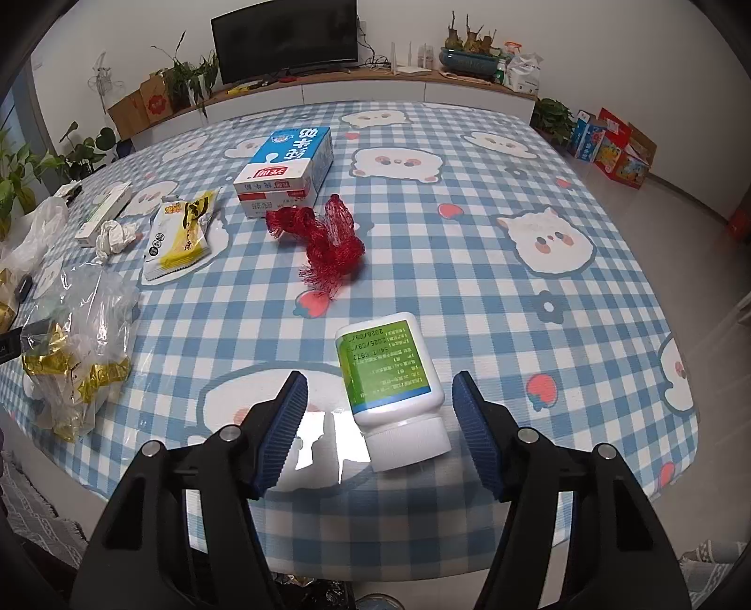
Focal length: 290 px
**Suppose the camera sits at the origin with axes x right, y down, z forward. Where, in millimeters, is the green label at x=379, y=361?**
(-2, 24, 122)

